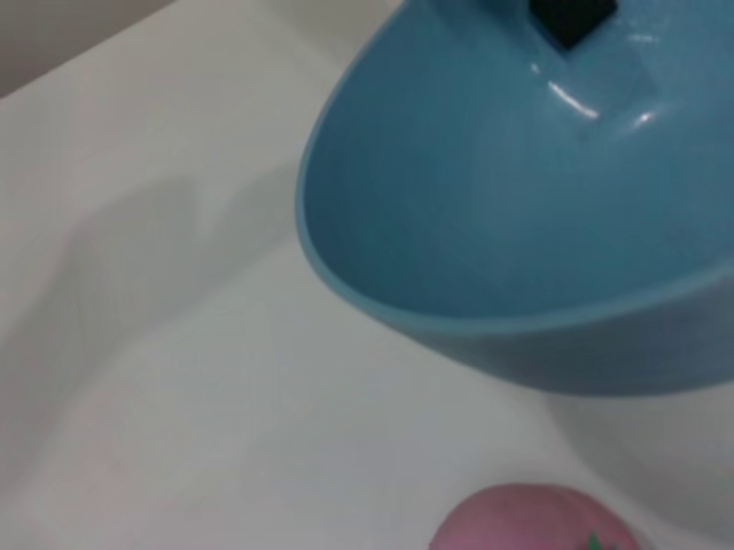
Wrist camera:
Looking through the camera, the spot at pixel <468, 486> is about 9.4 in away.
